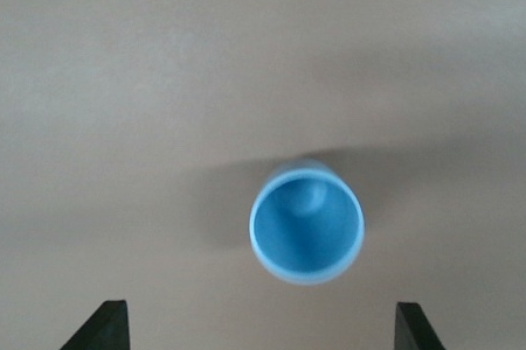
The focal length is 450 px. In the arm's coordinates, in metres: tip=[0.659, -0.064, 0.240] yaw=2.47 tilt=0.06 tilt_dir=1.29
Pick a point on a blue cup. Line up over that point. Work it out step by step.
Blue cup: pixel (305, 216)
Where the gripper would land: (271, 189)
Offset right in the picture ~ 0.030 m
Offset up in the picture ~ -0.025 m
Picture right, in the arm's axes = (cos(yaw), sin(yaw)) = (cos(2.47), sin(2.47)) = (-0.783, 0.622)
Picture up, in the arm's axes = (-sin(yaw), cos(yaw)) = (-0.622, -0.783)
Move = offset right * picture right + offset up * picture up = 0.030 * (-0.783, 0.622) + (-0.025) * (-0.622, -0.783) = (-0.008, 0.038) m
Target = tip + move = (0.659, -0.064) + (-0.008, 0.038) = (0.651, -0.026) m
Length of the move = sqrt((-0.008)**2 + 0.038**2) = 0.039 m
Lined up already (within 0.02 m)? 0.039 >= 0.02, so no
